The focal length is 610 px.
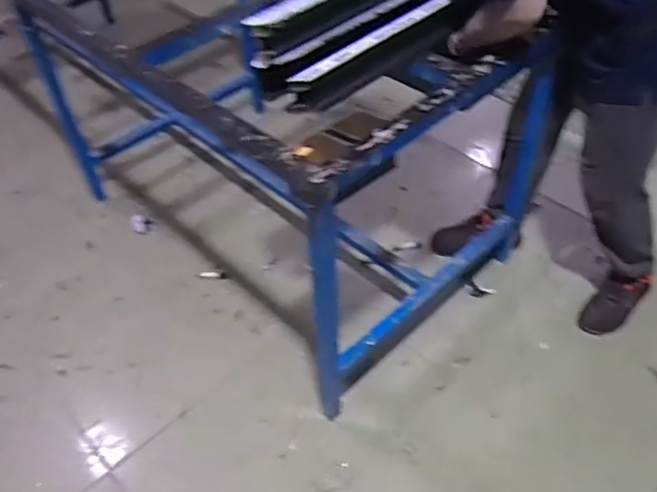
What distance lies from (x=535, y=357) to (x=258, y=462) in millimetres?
815

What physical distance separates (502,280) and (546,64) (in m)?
0.695

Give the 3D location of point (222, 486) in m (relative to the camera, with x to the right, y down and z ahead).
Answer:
(-0.260, 0.589, 1.501)

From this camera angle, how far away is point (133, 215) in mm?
2172

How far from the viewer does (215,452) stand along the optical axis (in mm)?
1566

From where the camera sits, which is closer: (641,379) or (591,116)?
(591,116)

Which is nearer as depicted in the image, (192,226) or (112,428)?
(112,428)

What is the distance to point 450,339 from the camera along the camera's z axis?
1767 mm

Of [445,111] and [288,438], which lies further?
[288,438]

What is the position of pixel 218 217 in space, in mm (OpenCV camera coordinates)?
(-413, -106, 2266)

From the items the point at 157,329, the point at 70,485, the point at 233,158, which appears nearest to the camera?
the point at 70,485

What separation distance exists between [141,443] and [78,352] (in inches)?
15.25

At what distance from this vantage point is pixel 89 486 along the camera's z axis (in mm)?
1552

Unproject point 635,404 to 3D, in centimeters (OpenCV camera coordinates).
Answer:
(79.6, 41.0, 160.3)

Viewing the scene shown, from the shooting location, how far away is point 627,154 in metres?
1.446

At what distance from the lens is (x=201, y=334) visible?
186.6 centimetres

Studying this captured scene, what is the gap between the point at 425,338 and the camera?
1775mm

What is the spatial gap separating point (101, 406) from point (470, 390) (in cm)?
101.9

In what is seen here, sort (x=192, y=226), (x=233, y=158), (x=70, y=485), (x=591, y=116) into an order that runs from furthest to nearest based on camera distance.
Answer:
(x=233, y=158) > (x=192, y=226) > (x=70, y=485) > (x=591, y=116)

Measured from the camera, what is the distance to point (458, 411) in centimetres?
161.3

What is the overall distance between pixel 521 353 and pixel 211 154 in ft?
5.146

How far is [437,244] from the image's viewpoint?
1984mm

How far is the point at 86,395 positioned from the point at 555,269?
1.462m
